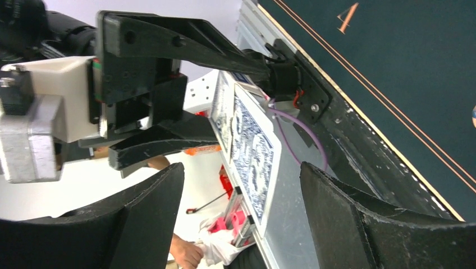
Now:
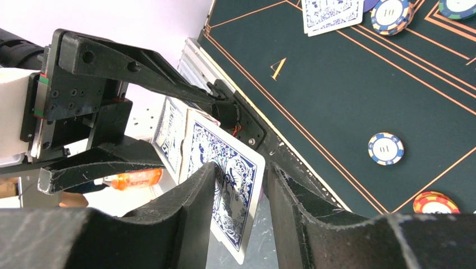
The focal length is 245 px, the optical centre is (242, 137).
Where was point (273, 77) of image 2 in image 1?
[340, 30]
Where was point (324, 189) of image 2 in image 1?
[402, 164]
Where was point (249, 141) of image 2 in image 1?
[312, 107]
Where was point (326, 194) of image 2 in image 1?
[405, 170]
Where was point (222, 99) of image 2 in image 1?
[282, 61]
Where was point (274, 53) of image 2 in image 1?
[341, 1]
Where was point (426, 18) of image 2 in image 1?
out of view
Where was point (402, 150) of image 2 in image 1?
out of view
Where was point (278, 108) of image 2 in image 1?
[346, 67]
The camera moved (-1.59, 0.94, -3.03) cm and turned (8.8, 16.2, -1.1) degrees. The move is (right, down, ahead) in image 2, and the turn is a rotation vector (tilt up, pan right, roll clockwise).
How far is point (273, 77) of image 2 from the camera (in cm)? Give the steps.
In image 1: (340, 30)
Lens distortion: small
With the camera's turn undone = (340, 30) rotated by (-8.8, -16.2, 1.1) degrees = (265, 79)
Parallax in x = 265 - 273 = -8 px, too small to triangulate
Depth by eye: about 45.8 cm
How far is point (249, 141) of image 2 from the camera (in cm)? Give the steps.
In image 1: (312, 107)
Lens distortion: small
With the camera's turn undone = (312, 107) rotated by (-8.8, -16.2, 1.1) degrees = (241, 146)
Parallax in x = 241 - 249 = -8 px, too small to triangulate
Depth by eye: about 50.6 cm
